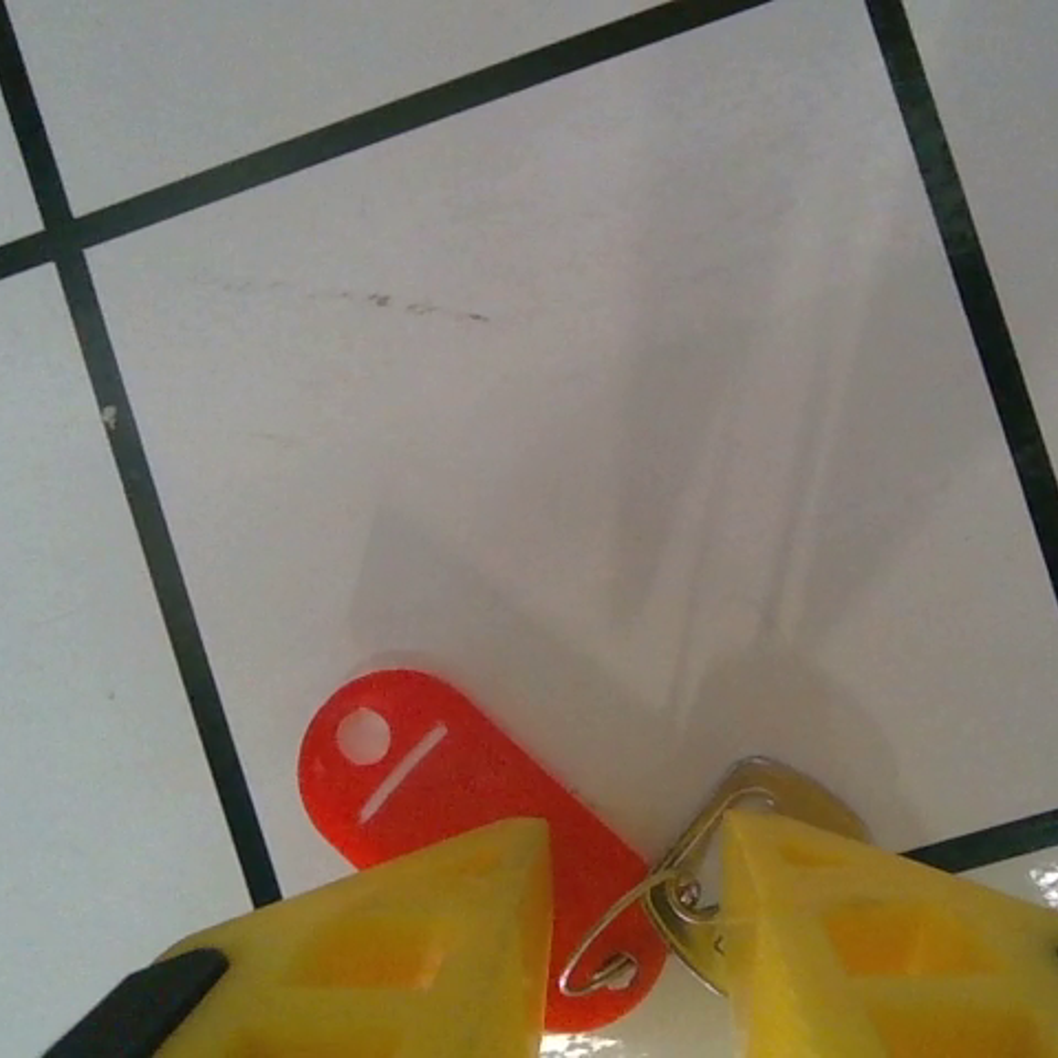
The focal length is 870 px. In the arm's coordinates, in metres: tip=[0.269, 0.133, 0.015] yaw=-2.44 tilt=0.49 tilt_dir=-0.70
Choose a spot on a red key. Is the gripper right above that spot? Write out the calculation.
Red key: pixel (408, 770)
Going straight down, the gripper lands at: (639, 844)
Offset right in the image: about -0.026 m
Offset up in the image: about 0.008 m
Image right, in the arm's axes = (cos(yaw), sin(yaw)) = (cos(-2.44), sin(-2.44)) = (-0.764, -0.645)
Image up, in the arm's axes = (-sin(yaw), cos(yaw)) = (0.645, -0.764)
Move = offset right * image right + offset up * image up = -0.026 * (-0.764, -0.645) + 0.008 * (0.645, -0.764) = (0.025, 0.011) m
New position = tip + move = (0.269, 0.133) + (0.025, 0.011) = (0.294, 0.144) m
Length of the move = sqrt(0.025^2 + 0.011^2) = 0.027 m
Lined up (within 0.02 m)? 0.027 >= 0.02, so no
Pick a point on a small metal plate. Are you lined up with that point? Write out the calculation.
Small metal plate: pixel (765, 783)
Going straight down, the gripper lands at: (639, 844)
Offset right in the image: about 0.014 m
Offset up in the image: about 0.008 m
Image right, in the arm's axes = (cos(yaw), sin(yaw)) = (cos(-2.44), sin(-2.44)) = (-0.764, -0.645)
Image up, in the arm's axes = (-sin(yaw), cos(yaw)) = (0.645, -0.764)
Move = offset right * image right + offset up * image up = 0.014 * (-0.764, -0.645) + 0.008 * (0.645, -0.764) = (-0.006, -0.015) m
New position = tip + move = (0.269, 0.133) + (-0.006, -0.015) = (0.263, 0.118) m
Length of the move = sqrt((-0.006)^2 + (-0.015)^2) = 0.016 m
Lined up (within 0.02 m)? 0.016 < 0.02, so yes
